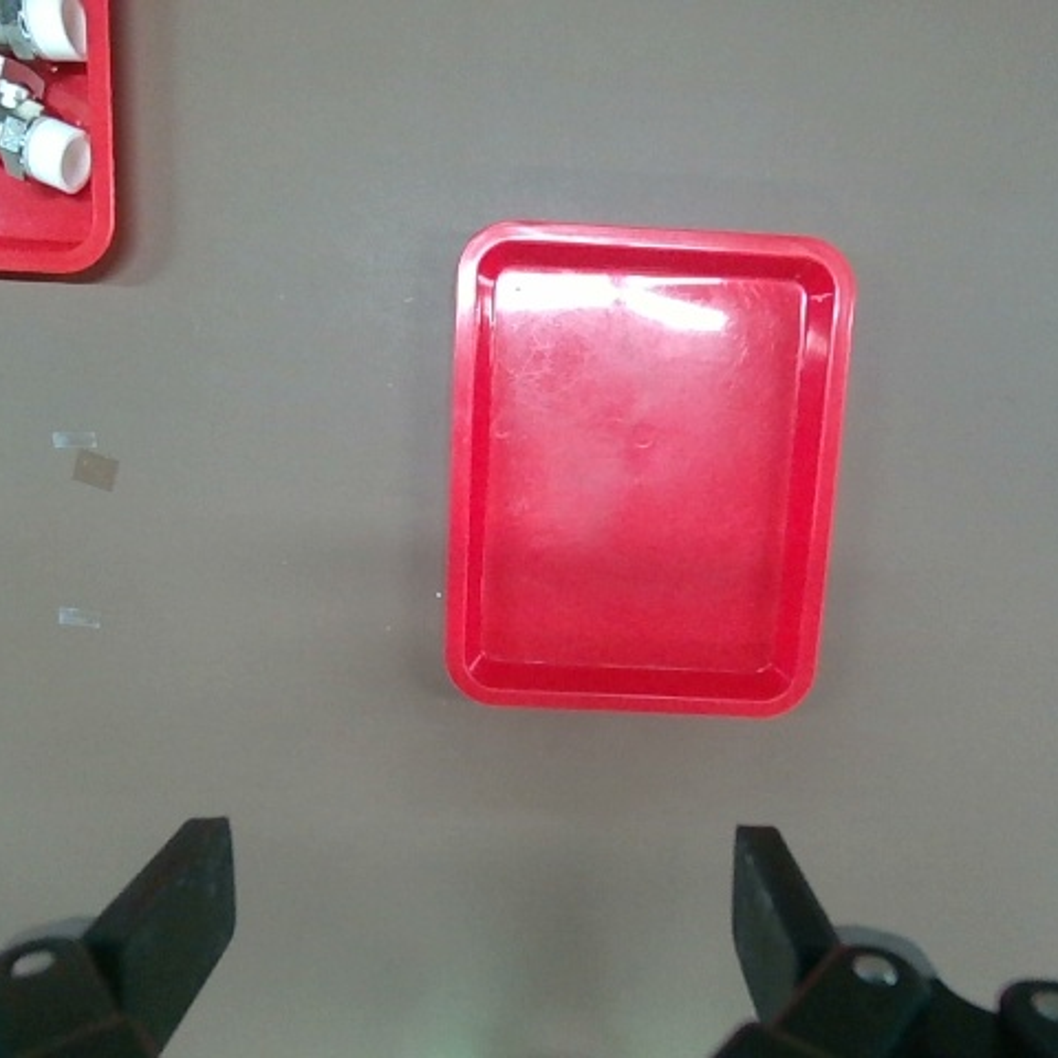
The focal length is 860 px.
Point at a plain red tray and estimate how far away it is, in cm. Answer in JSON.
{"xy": [653, 375], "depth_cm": 59.7}
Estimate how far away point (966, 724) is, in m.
0.645
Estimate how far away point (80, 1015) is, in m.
0.096
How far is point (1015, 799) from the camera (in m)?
0.656
